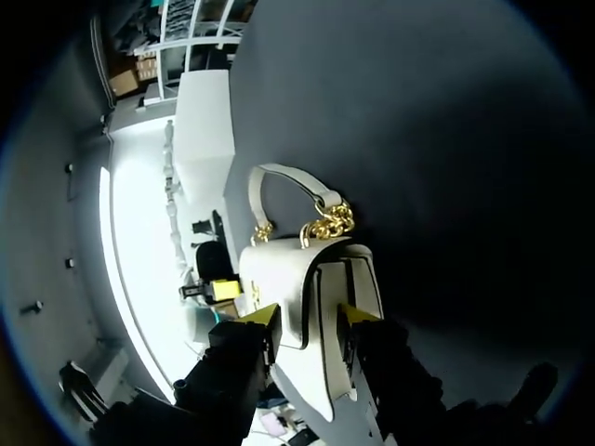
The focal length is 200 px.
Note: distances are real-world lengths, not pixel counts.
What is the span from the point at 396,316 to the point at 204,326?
17.73 inches

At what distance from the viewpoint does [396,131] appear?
0.277 ft

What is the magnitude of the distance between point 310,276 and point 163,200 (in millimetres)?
2932

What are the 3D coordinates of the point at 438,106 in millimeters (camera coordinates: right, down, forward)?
(58, -55, 60)

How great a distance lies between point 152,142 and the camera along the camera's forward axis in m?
2.095

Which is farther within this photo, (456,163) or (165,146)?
(165,146)

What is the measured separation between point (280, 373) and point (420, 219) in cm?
69.3

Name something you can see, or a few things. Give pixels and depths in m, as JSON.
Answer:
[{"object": "bag", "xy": [297, 279], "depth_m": 0.103}, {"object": "handle", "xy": [296, 176], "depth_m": 0.160}]

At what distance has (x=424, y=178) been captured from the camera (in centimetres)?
7.9

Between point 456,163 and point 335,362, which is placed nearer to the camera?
point 456,163

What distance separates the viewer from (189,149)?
13.81 inches

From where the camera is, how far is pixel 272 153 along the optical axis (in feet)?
0.726

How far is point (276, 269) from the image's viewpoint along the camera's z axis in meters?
0.129

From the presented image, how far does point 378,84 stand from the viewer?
0.270ft

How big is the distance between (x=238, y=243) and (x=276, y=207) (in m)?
0.373

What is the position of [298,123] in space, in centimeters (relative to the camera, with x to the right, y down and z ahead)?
(-0.8, -9.7, 16.0)

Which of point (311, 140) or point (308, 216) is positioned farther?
point (308, 216)

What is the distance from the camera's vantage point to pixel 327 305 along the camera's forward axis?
0.326 ft
